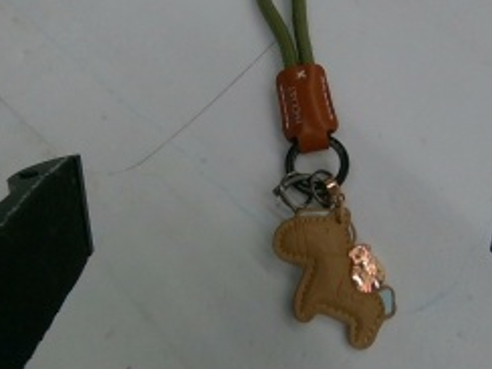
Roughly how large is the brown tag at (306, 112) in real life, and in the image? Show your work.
Physical size ≈ 3.9 cm
Edges: (295, 66), (316, 150)
Apparent size = √((316 - 295)² + (150 - 66)²) = 87 px
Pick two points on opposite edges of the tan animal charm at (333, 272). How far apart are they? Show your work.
Physical size ≈ 5.5 cm
Edges: (314, 210), (356, 347)
Apparent size = √((356 - 314)² + (347 - 210)²) = 143 px
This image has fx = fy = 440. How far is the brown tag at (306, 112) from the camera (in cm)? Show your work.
Depth = focal length × physical size / apparent size = 440 × 3.9 / 87 = 19.7 cm
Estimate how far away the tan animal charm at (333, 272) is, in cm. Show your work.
Depth = focal length × physical size / apparent size = 440 × 5.5 / 143 = 16.9 cm
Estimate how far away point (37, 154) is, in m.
0.190
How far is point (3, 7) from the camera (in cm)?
21.6
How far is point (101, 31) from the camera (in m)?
0.215
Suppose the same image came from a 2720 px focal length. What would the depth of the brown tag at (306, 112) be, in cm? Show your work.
Depth = focal length × physical size / apparent size = 2720 × 3.9 / 87 = 121.9 cm
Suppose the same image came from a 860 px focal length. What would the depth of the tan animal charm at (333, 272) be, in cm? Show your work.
Depth = focal length × physical size / apparent size = 860 × 5.5 / 143 = 33.1 cm
